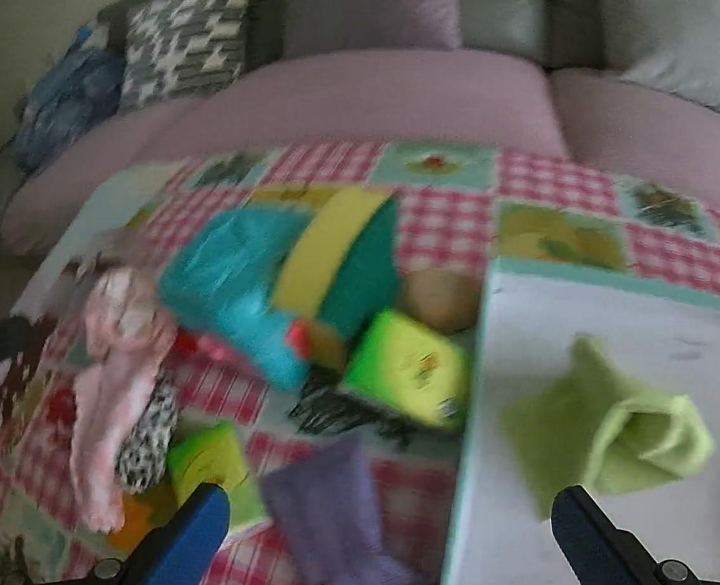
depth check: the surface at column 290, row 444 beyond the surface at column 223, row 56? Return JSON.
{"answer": false}
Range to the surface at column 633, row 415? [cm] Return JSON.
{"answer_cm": 15.4}
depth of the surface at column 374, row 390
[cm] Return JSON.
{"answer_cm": 18.5}
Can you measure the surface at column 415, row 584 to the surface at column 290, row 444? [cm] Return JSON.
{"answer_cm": 10.7}
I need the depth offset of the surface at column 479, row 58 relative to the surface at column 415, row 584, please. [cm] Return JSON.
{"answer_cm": 53.8}
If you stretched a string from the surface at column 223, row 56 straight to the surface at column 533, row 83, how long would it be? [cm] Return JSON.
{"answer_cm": 75.2}
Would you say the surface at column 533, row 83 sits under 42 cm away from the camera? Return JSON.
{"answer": false}
